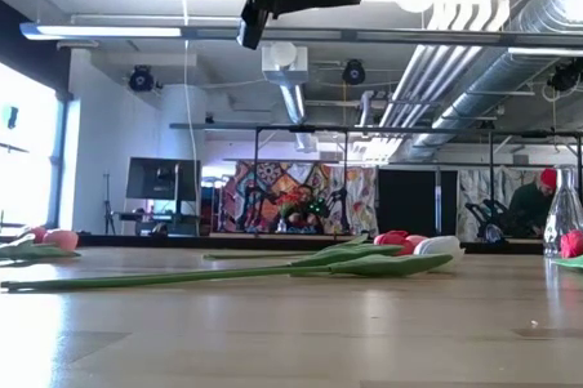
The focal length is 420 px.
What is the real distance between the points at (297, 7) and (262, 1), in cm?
3.2
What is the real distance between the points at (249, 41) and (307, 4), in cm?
7.1
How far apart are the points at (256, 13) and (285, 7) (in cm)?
5.3
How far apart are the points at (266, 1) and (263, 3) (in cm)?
0.3
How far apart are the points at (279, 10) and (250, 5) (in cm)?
4.2
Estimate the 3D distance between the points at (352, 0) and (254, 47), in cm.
10.4
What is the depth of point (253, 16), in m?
0.408
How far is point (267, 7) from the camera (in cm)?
37.6
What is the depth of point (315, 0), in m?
0.364
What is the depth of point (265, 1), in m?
0.371
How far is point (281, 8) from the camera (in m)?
0.366
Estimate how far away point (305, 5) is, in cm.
36.7
